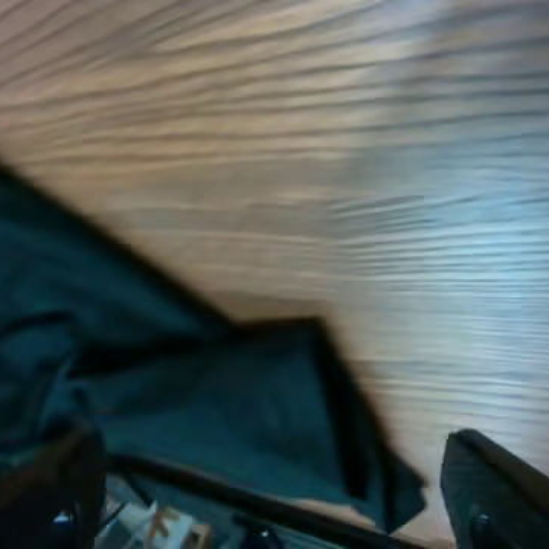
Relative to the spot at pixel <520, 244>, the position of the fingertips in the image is lower.
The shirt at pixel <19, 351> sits 367 mm from the camera.
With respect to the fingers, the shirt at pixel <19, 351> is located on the left.
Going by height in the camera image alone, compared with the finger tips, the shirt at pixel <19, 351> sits higher.
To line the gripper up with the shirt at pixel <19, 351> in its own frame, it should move 191 mm left and 134 mm down.
